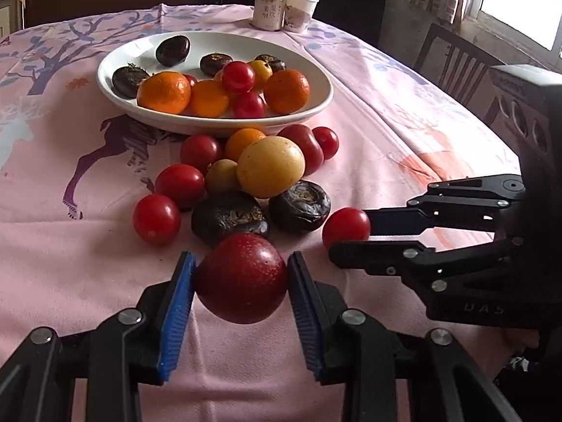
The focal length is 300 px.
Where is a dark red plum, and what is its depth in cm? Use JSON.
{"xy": [241, 285], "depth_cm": 10.5}
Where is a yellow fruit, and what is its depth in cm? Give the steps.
Location: (270, 166)
Endpoints: (240, 184), (299, 148)
Size in the image = √((299 - 240)² + (184 - 148)²) = 69 px
True size ≈ 4.3 cm
Depth = focal length × true size / size in the image = 300 × 4.3 / 69 = 18.7 cm
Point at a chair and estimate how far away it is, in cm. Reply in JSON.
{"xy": [455, 64], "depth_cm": 76.5}
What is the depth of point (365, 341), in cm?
6.6
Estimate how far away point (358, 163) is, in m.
0.262
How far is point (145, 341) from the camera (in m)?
0.071
